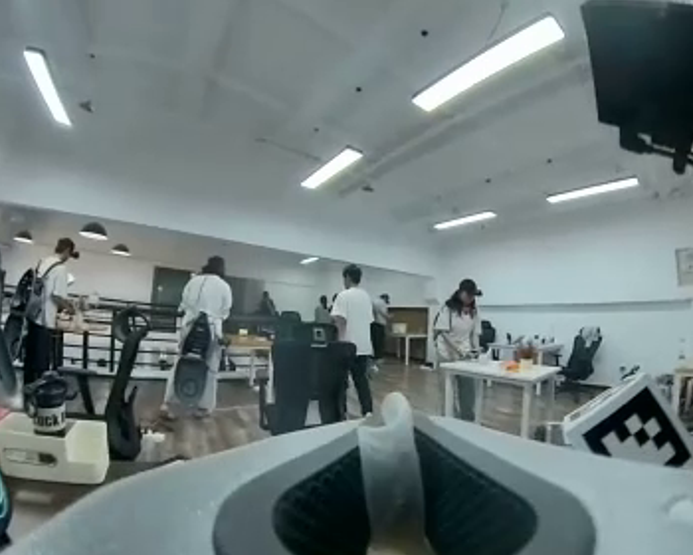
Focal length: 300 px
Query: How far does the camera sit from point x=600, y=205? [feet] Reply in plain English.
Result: I'd say 12.6 ft.
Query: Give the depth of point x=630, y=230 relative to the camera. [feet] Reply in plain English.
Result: The camera is 11.1 ft from point x=630, y=230.
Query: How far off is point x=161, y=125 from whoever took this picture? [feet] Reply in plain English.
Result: It's roughly 13.1 ft from the lens.
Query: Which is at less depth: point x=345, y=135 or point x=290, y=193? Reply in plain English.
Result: The closer one is point x=345, y=135.
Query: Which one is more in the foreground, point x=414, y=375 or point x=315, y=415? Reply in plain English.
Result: Point x=315, y=415.
